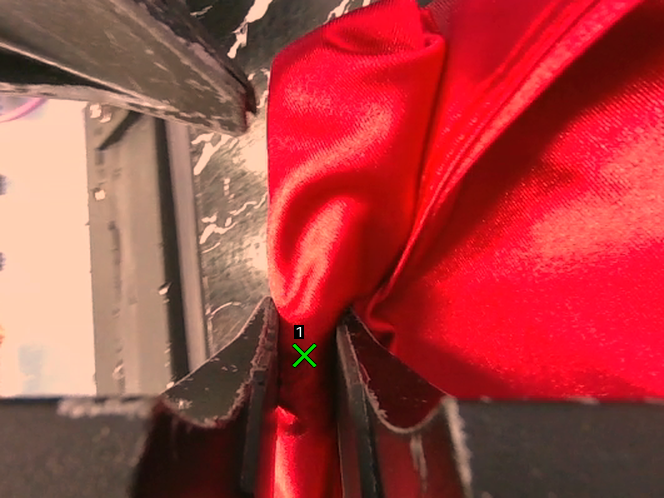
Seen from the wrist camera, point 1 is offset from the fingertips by 0.1 centimetres to the left.
